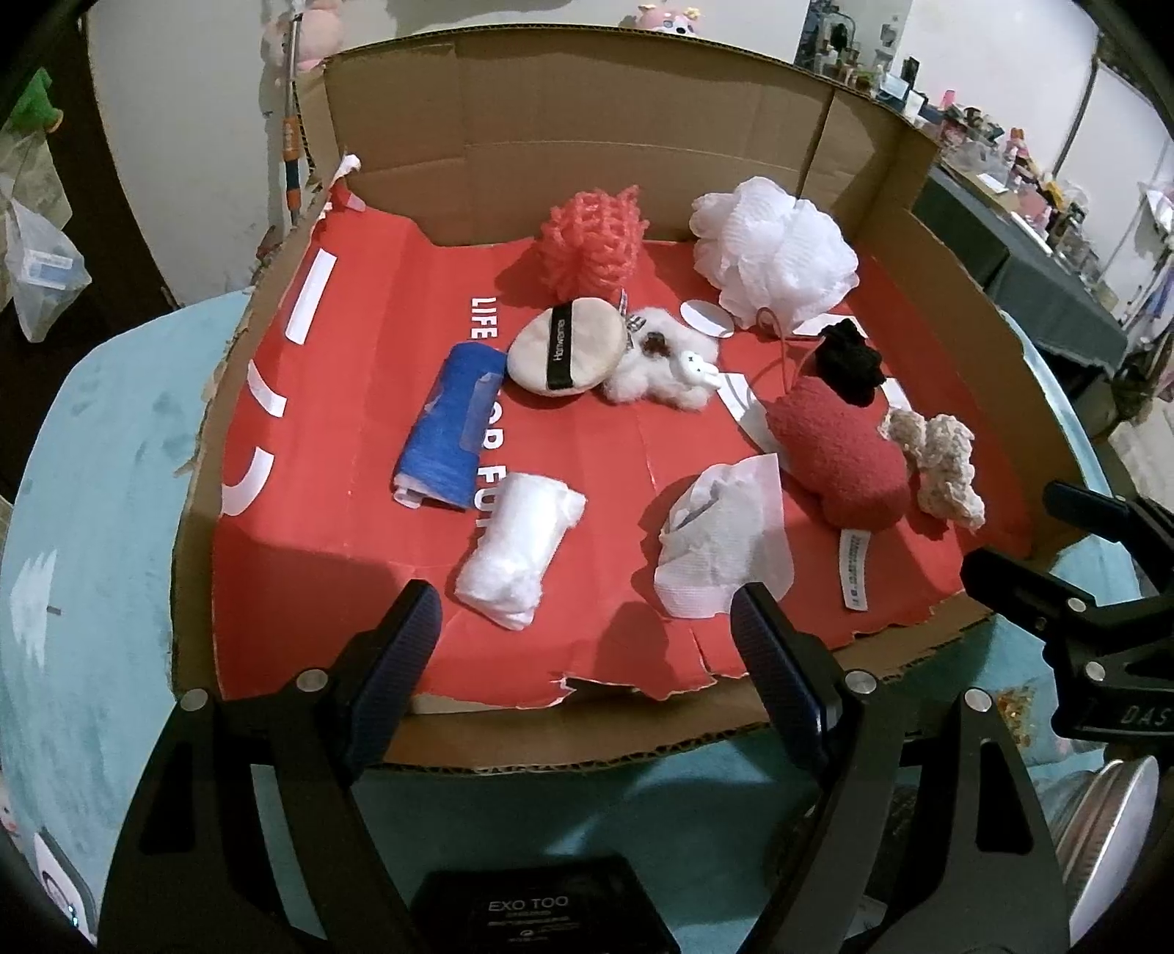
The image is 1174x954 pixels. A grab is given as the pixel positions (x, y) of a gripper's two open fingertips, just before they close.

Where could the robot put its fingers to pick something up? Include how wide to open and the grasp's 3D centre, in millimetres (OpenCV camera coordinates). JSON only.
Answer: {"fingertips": [[761, 398], [897, 538]], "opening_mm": 90, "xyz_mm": [109, 0, 177]}

